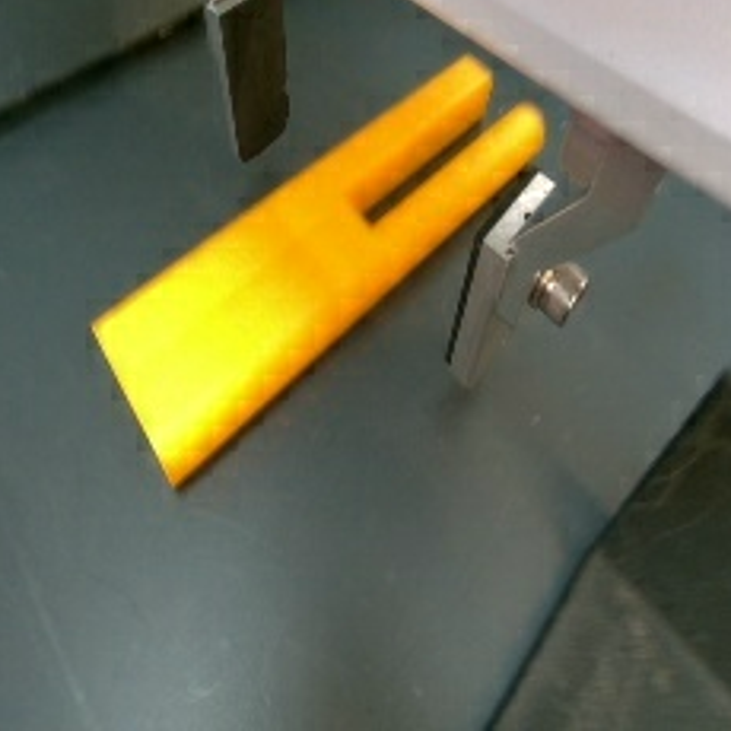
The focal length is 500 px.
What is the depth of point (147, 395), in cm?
11.9
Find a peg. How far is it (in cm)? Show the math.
Location: (376, 179)
Edges: (133, 409), (491, 75)
Apparent size = sqrt((491 - 133)**2 + (409 - 75)**2) = 490 px
Physical size ~ 14.8 cm
Distance = focal length * physical size / apparent size = 500 * 14.8 / 490 = 15.1 cm
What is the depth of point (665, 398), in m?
0.140
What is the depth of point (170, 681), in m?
0.106
